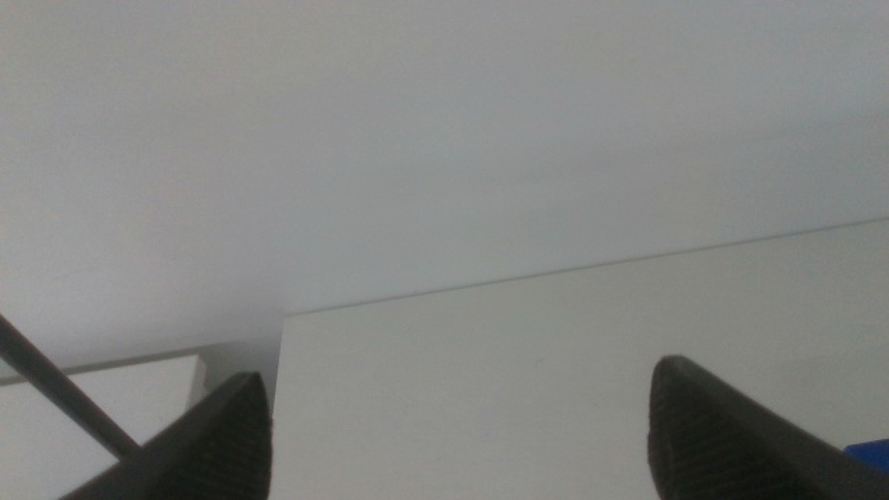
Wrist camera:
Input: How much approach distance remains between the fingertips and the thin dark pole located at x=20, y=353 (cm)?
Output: 29 cm
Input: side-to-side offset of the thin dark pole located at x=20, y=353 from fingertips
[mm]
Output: Left by 300 mm
